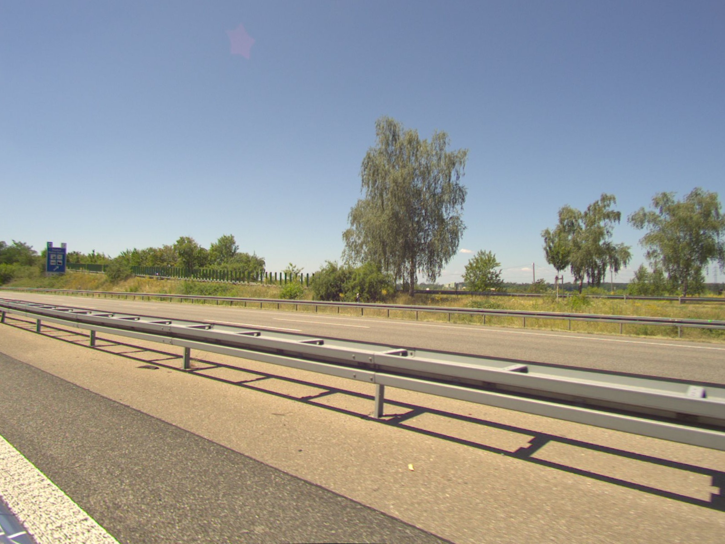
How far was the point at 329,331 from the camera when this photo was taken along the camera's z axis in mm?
16438

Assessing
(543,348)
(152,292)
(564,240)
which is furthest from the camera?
(152,292)

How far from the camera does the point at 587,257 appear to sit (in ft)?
127

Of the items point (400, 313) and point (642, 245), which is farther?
point (642, 245)

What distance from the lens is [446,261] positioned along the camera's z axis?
1428 inches

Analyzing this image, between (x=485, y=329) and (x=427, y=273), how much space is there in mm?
16063

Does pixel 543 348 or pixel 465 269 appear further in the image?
pixel 465 269

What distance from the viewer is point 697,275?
40.7m

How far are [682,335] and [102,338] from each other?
876 inches

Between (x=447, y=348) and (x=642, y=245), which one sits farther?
(x=642, y=245)

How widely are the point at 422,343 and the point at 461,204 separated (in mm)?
22981

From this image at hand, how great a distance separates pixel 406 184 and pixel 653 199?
85.0 ft

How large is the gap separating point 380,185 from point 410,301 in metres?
8.56

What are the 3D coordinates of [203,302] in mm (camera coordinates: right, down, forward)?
(-15262, 2863, 42507)

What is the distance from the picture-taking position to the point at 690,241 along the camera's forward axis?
4015 centimetres

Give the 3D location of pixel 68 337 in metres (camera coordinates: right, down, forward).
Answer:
(-7.72, 1.67, 11.50)

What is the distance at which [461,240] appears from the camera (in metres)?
36.3

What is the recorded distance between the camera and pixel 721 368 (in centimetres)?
1000

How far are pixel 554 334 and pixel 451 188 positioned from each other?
17.2 metres

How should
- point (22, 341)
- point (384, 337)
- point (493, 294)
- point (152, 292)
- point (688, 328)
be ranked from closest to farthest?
1. point (22, 341)
2. point (384, 337)
3. point (688, 328)
4. point (493, 294)
5. point (152, 292)

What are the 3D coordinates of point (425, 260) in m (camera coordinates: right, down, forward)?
(4.59, -0.84, 33.53)

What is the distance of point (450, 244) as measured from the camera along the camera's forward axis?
34.7 meters

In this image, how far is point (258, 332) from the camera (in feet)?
49.4
